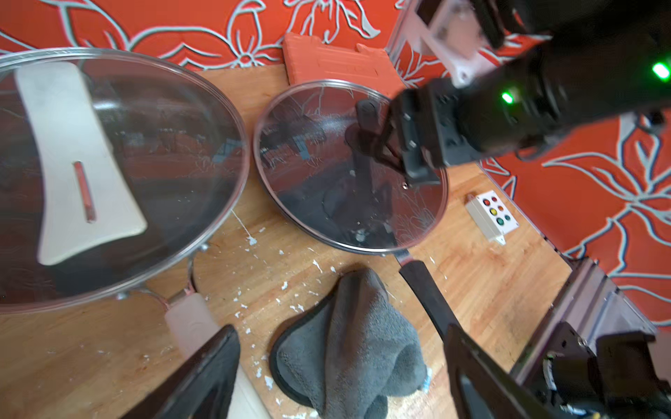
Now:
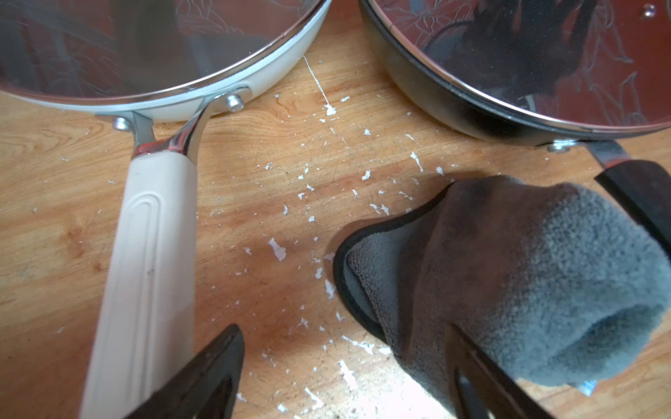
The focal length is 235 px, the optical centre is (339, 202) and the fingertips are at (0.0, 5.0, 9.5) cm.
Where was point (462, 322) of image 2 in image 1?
[345, 378]
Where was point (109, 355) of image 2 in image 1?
out of view
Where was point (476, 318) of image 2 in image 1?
[350, 374]
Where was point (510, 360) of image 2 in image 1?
[365, 391]
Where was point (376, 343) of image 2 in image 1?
[307, 411]
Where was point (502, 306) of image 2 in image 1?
[358, 363]
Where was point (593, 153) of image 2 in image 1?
[396, 257]
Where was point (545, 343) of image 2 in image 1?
[378, 376]
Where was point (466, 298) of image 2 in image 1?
[346, 363]
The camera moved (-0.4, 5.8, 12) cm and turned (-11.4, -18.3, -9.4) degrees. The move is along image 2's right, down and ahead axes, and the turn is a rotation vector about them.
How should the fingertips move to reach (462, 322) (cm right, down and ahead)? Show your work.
Match in image 1: (345, 378)
Lens distortion: small
Corrected for the turn = (345, 378) rotated by (11.4, 18.3, 9.4) degrees = (394, 323)
Shift in x = 394 − 462 = -68 px
Pixels from centre = 394 − 339 = 55 px
Depth = (focal length × move right − pixels from centre × move ahead) / shift = (235 × (-0.4) − 55 × 12) / (-68) = (-94 − 660) / (-68) = -754 / (-68) = 11.1 cm
Right of the camera ≈ 5.8 cm
Down from the camera ≈ 5.3 cm
Offset = (right, down, depth) − fingertips = (5.8, 5.3, 11.1) − (0.0, 5.0, 9.5) = (5.8, 0.3, 1.6) cm
Would closing now pinch that exact spot? no
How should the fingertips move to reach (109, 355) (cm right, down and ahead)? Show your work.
Match in image 1: out of view, so can't triangulate
Depth by eye ≈ 8.1 cm
Right of the camera ≈ -8.0 cm
Down from the camera ≈ 5.0 cm
Offset = (right, down, depth) − fingertips = (-8.0, 5.0, 8.1) − (0.0, 5.0, 9.5) = (-8.0, 0.0, -1.4) cm
Would closing now pinch that exact spot? no
